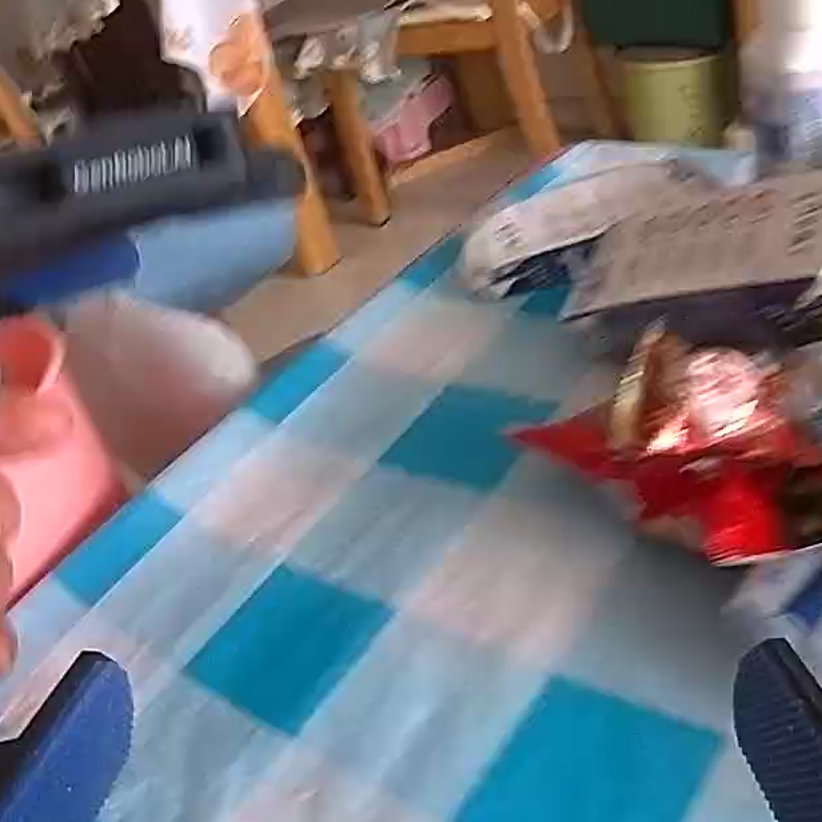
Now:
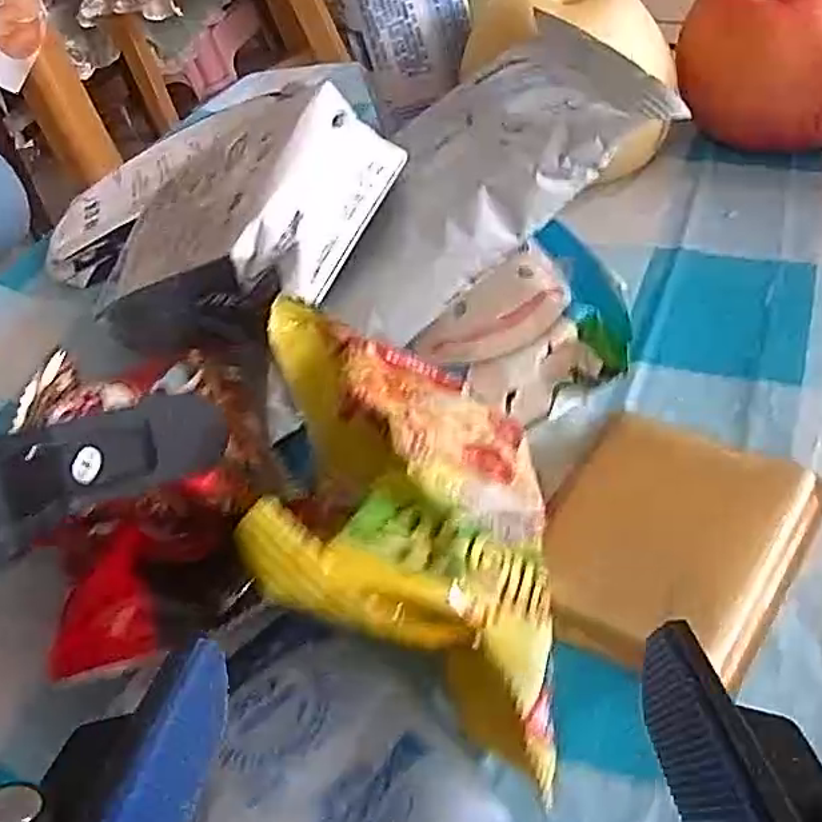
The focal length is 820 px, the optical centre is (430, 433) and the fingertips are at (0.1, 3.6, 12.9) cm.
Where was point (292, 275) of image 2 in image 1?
out of view
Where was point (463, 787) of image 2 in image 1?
out of view
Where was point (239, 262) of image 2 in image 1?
[818, 284]
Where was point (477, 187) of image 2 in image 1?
out of view
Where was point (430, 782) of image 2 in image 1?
out of view
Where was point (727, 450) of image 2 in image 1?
out of view
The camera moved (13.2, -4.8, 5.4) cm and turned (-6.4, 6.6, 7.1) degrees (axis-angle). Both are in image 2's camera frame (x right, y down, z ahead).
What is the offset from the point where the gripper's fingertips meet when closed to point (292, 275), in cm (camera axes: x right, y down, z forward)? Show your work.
Match in image 1: out of view, so can't triangulate
Depth ≈ 19.0 cm
Right of the camera = (x - centre x) × depth / focal length = (292 - 430) × 19.0 / 820 = -3.2 cm
Down from the camera = (y - centre y) × depth / focal length = (275 - 433) × 19.0 / 820 = -3.7 cm
Offset = (right, down, depth) - fingertips = (-3.2, -3.7, 19.0) - (0.1, 3.6, 12.9) = (-3.3, -7.3, 6.1) cm
Would the fingertips close on that exact spot? no
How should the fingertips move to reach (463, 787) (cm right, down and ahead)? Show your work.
Match in image 1: out of view, so can't triangulate
Depth ≈ 13.9 cm
Right of the camera ≈ 0.6 cm
Down from the camera ≈ 6.4 cm
Offset = (right, down, depth) - fingertips = (0.6, 6.4, 13.9) - (0.1, 3.6, 12.9) = (0.5, 2.8, 1.0) cm
Would the fingertips close on that exact spot? no
